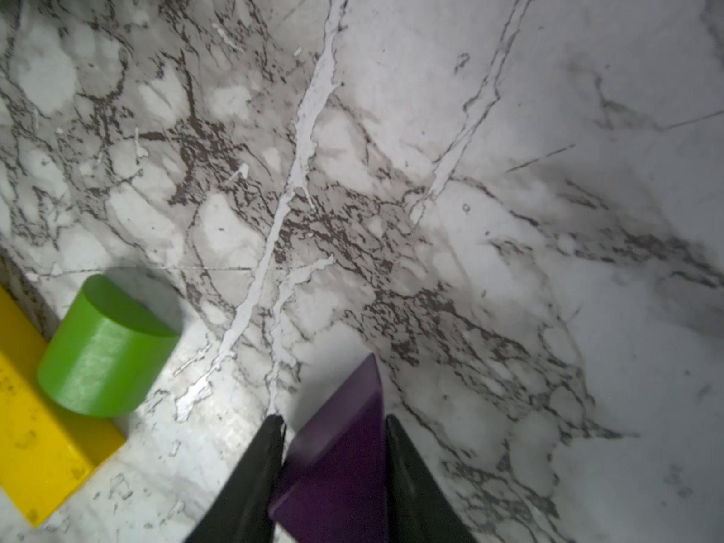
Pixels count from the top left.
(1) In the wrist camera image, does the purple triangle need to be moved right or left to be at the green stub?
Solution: left
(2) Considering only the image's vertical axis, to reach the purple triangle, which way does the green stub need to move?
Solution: down
